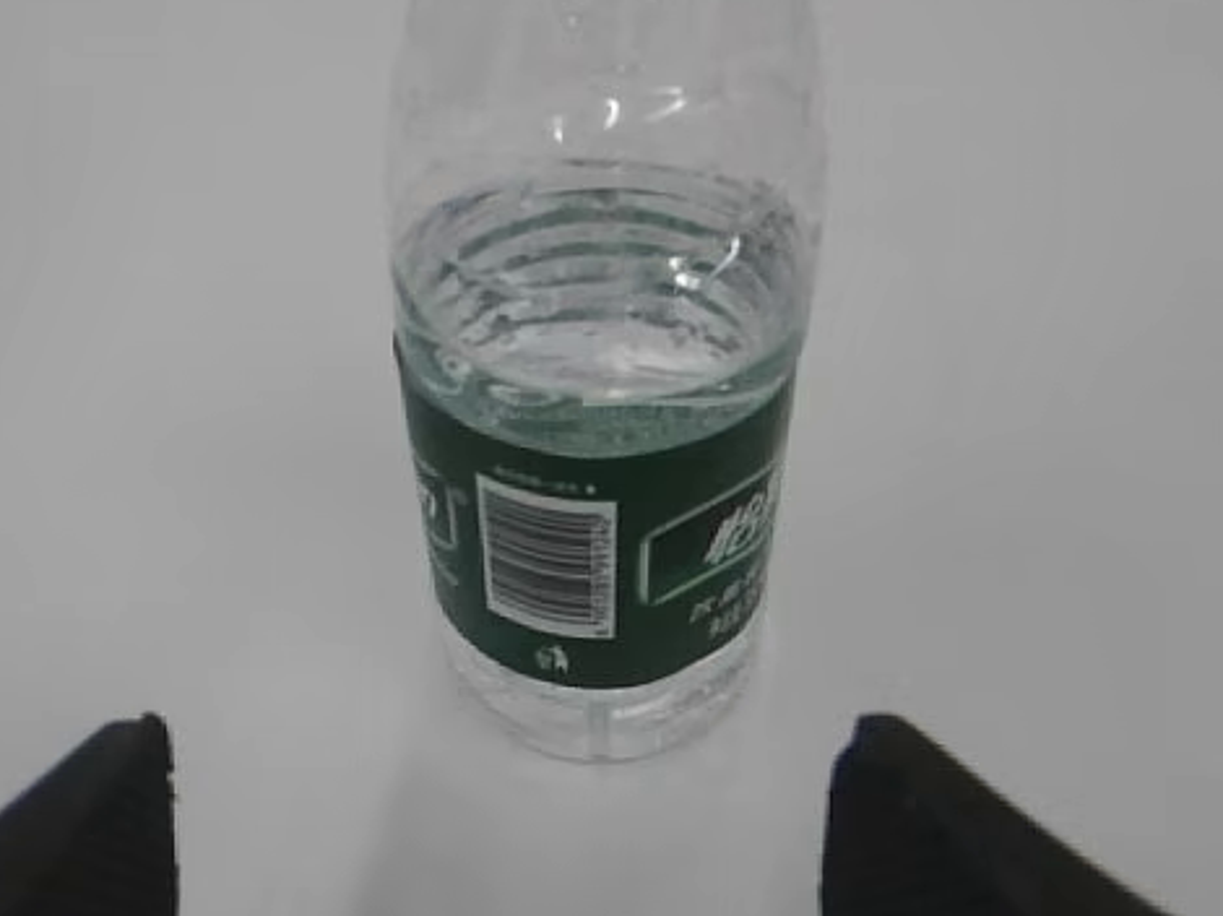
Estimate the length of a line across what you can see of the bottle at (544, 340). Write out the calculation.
Actual span ≈ 5.7 cm
Opposite edges: (394, 340), (802, 340)
Span in the image = 802 - 394 = 408 px
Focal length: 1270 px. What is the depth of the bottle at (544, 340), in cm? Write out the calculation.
Depth = focal length × actual span / span in the image = 1270 × 5.7 / 408 = 17.7 cm
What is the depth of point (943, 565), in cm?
25.8
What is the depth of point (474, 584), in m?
0.201
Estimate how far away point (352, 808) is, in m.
0.225
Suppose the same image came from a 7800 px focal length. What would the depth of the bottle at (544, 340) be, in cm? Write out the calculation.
Depth = focal length × actual span / span in the image = 7800 × 5.7 / 408 = 109.0 cm
